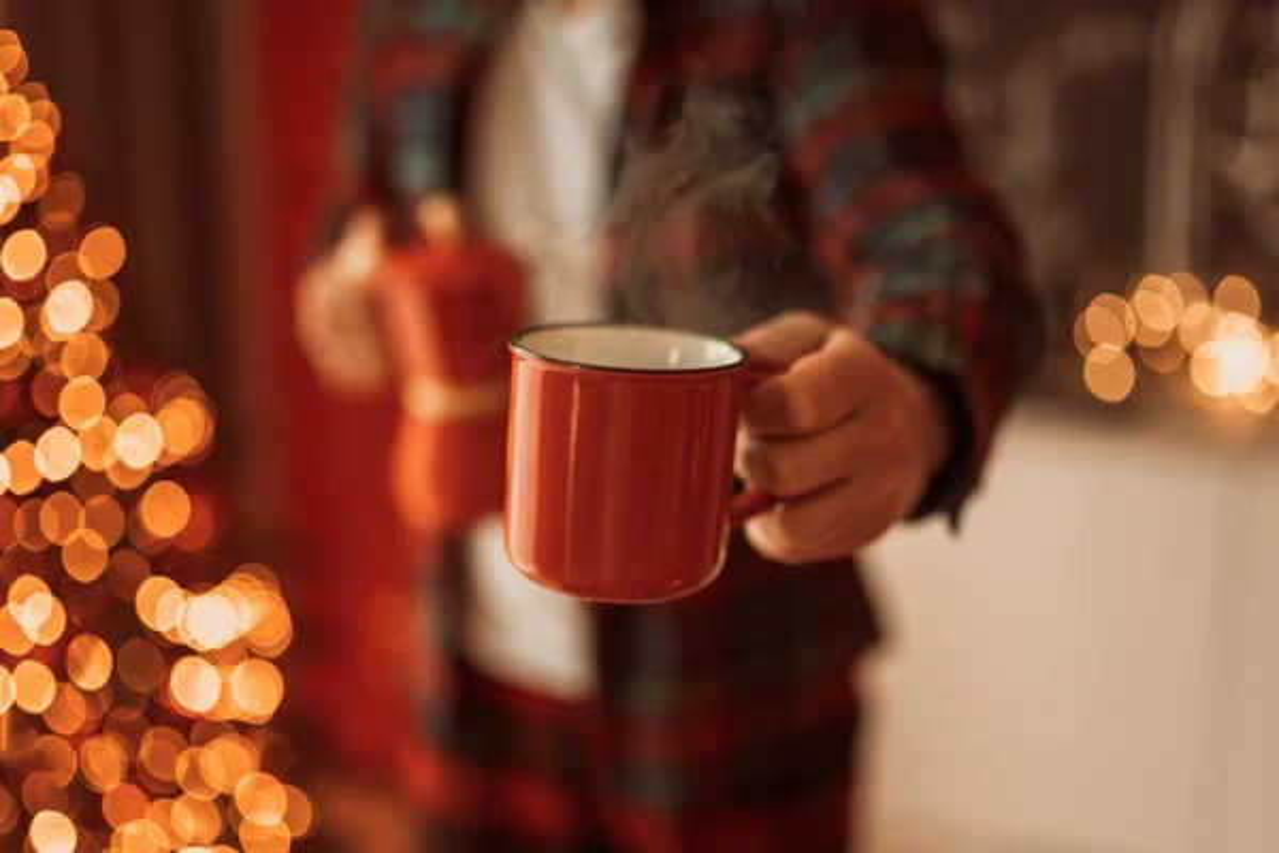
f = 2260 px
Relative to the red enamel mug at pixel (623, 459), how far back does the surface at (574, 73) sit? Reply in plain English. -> by 0.46 m
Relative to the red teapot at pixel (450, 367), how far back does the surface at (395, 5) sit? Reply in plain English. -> by 0.26 m
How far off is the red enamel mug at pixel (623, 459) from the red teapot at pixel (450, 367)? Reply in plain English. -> Around 0.36 m, point to point.
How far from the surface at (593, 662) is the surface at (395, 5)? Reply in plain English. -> I get 0.44 m.
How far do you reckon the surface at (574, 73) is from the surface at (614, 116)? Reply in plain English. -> I'd say 0.06 m.
